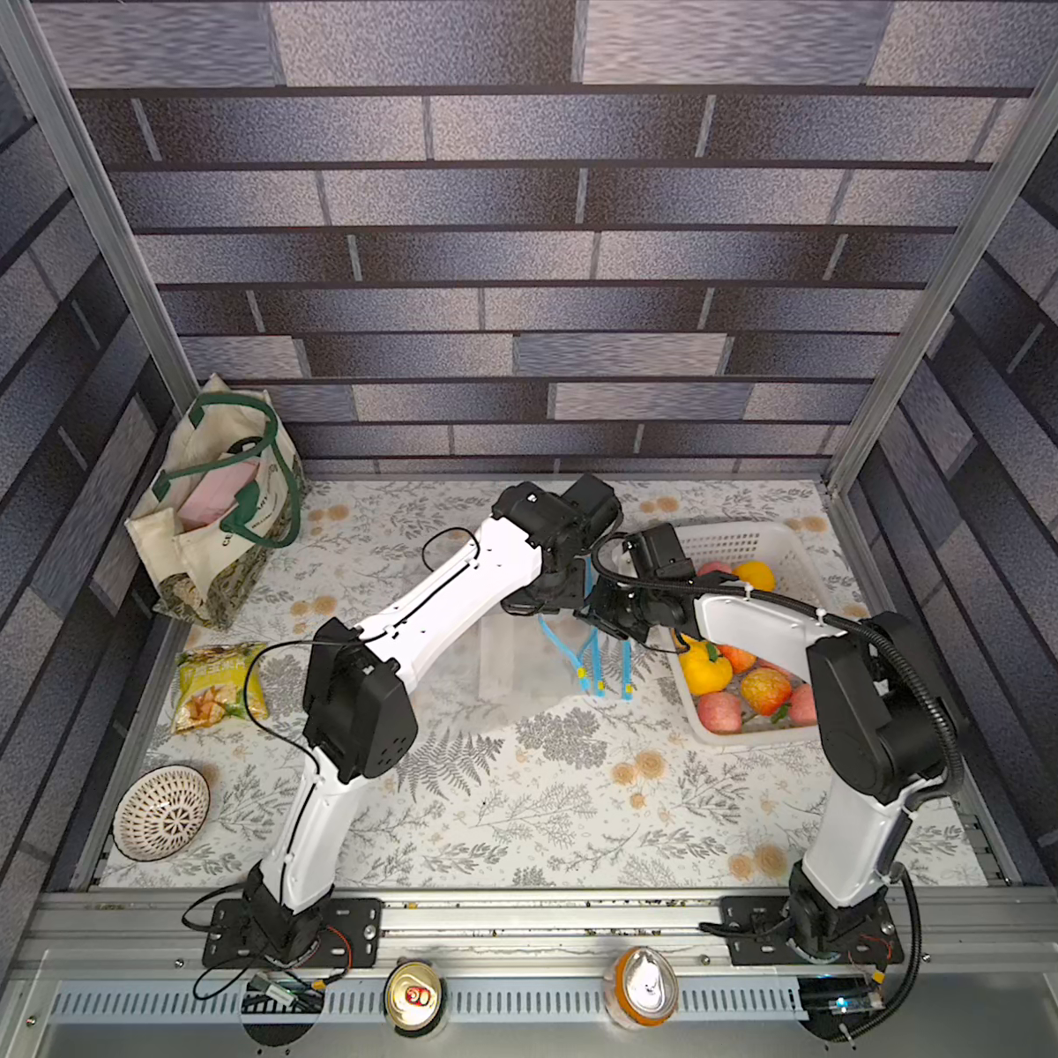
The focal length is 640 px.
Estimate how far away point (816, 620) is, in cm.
56.4
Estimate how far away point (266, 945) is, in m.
0.694
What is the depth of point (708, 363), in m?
1.097
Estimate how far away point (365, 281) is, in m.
0.966
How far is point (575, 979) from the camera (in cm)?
72.8
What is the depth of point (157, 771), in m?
0.822
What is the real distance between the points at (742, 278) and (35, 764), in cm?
116.4
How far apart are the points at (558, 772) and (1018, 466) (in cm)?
72.8
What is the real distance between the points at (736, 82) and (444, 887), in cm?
105.2
